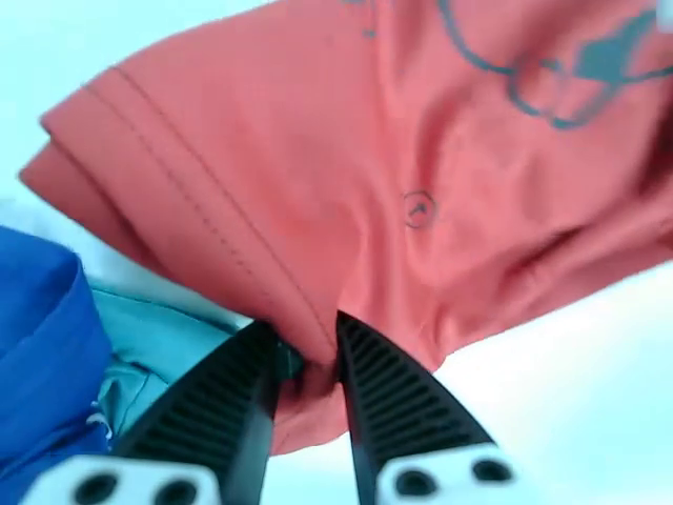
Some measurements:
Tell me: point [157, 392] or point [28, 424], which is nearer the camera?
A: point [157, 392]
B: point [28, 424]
B
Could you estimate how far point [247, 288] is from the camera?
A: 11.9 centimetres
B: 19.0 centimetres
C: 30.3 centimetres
A
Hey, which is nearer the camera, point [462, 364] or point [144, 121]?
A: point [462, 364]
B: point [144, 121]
B
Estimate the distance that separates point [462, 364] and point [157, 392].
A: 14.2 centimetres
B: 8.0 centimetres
A
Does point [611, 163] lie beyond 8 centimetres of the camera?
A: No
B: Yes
B
